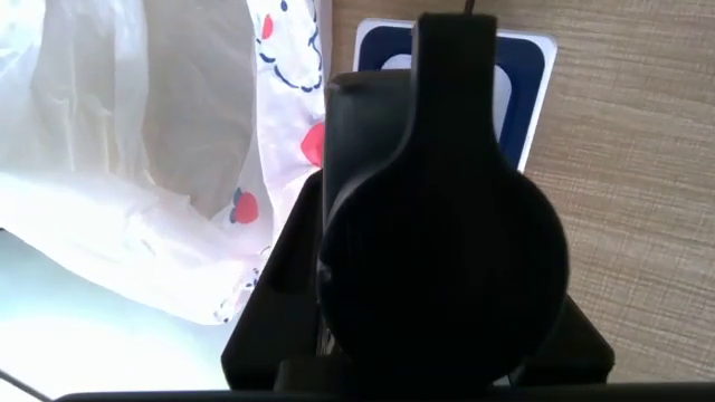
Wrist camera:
* **the spot at (618, 273) camera range:** 8.4 inches
* **the spot at (294, 155) depth:** 7.3 inches
* **sensor-to-spot at (75, 184) distance:** 10.7 inches
* **additional distance the spot at (86, 239) beyond the spot at (654, 225):** 2.1 inches
* **sensor-to-spot at (622, 112) distance:** 8.0 inches
* **the spot at (679, 232) camera range:** 7.9 inches
* **the spot at (75, 184) to the spot at (618, 273) straight line:** 14.8 inches
